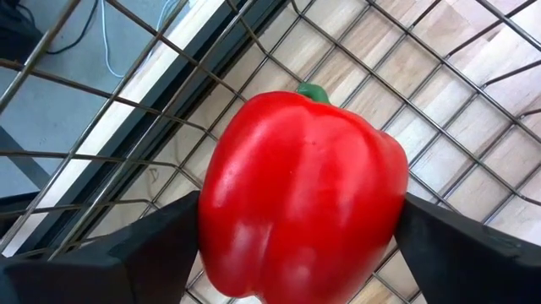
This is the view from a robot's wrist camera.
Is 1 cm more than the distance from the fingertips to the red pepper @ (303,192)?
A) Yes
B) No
B

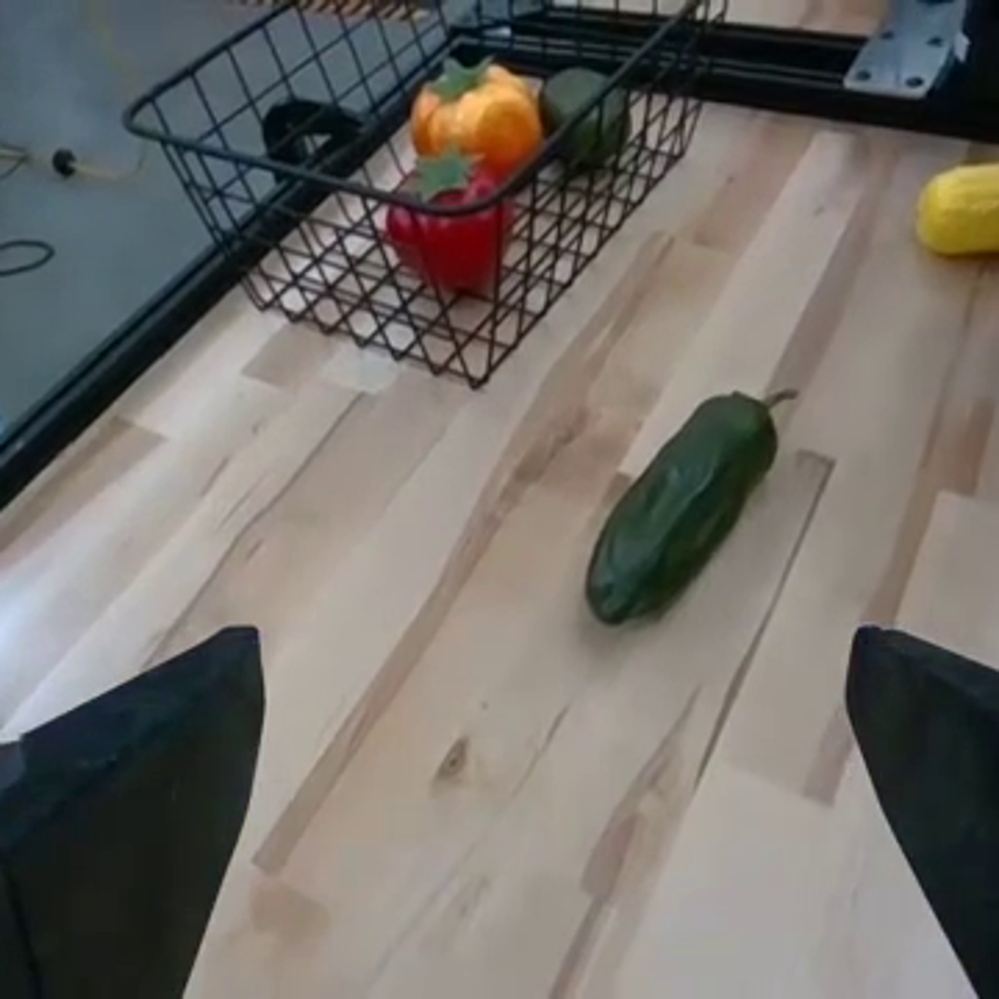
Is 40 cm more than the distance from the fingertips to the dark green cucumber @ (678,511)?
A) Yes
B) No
A

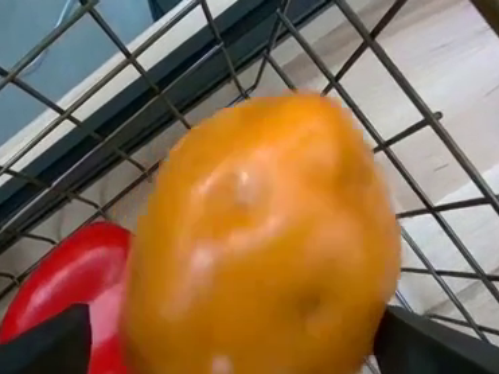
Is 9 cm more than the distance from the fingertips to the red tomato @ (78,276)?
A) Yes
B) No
A

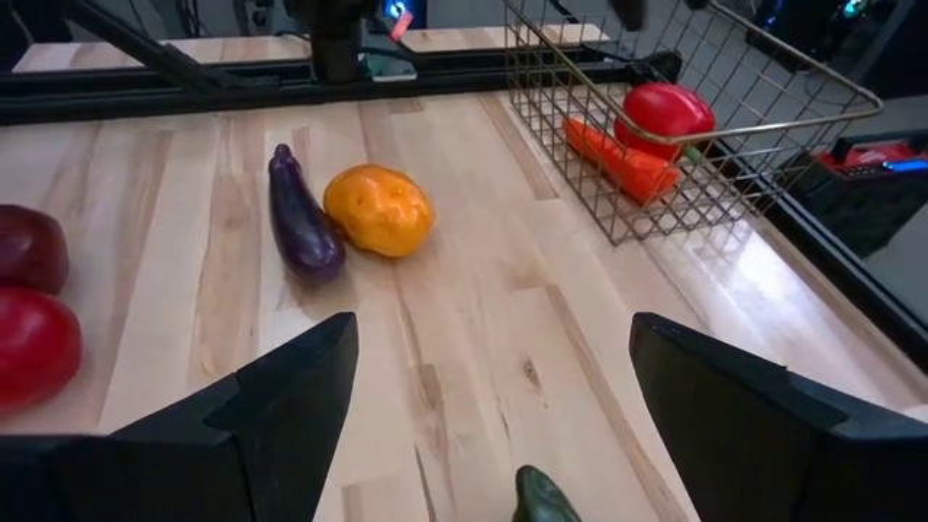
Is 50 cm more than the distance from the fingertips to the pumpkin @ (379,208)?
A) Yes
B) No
A

